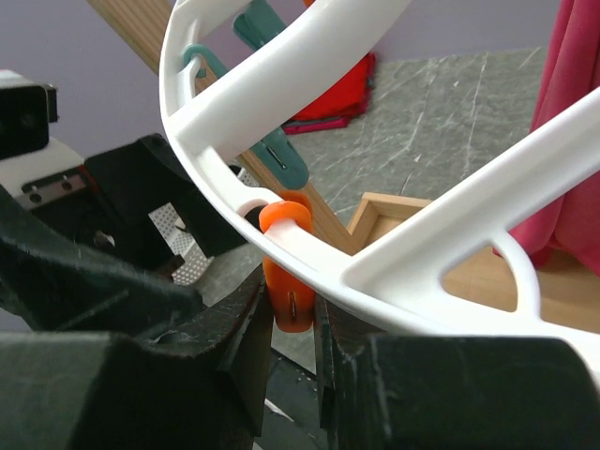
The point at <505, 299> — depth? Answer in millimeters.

That's 469 millimeters.

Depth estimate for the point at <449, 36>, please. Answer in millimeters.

About 765 millimeters.

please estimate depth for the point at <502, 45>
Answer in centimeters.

Approximately 72 centimeters.

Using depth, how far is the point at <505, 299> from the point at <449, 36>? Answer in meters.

I get 0.57 meters.

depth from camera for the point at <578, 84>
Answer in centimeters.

Looks like 31 centimeters.

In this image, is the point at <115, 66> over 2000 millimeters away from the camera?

No.

